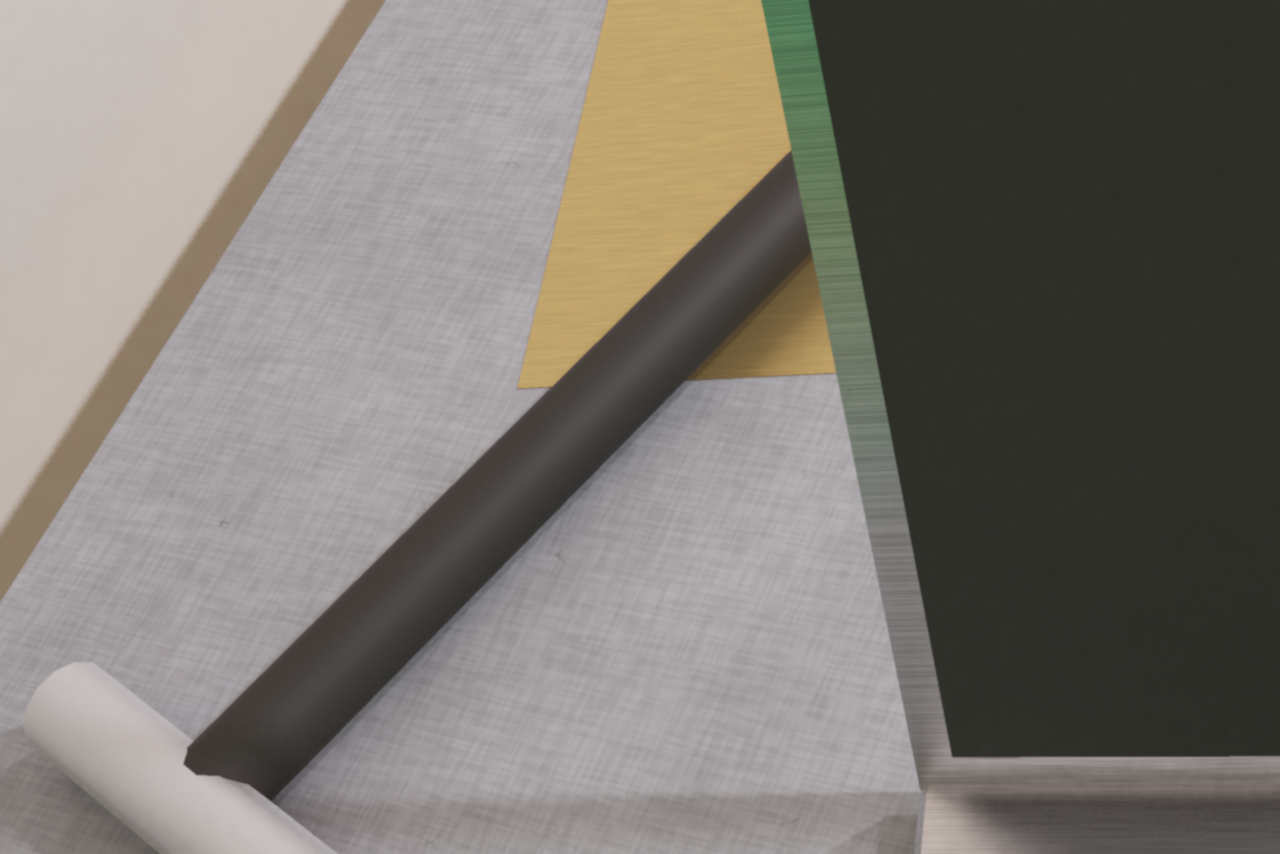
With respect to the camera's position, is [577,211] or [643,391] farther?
[577,211]

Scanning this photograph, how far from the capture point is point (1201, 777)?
565mm

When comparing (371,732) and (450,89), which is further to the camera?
(450,89)

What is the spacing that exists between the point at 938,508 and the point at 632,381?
158mm

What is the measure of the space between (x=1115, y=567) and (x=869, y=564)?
4.64 inches

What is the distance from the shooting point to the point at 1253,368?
496mm

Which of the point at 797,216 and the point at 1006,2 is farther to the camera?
the point at 797,216

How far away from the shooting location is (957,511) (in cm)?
53.4

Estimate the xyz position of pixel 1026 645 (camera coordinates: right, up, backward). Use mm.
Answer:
(84, -48, -552)

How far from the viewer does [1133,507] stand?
0.523m

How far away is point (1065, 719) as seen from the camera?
1.846ft

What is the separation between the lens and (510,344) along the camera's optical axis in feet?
2.381

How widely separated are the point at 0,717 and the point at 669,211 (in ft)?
0.780

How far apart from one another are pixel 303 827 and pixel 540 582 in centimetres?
9.4

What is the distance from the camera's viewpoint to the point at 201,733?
2.081 feet

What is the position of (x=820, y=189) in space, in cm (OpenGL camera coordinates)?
(3.5, 4.6, -49.3)

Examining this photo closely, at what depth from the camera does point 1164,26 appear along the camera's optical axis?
0.456 m
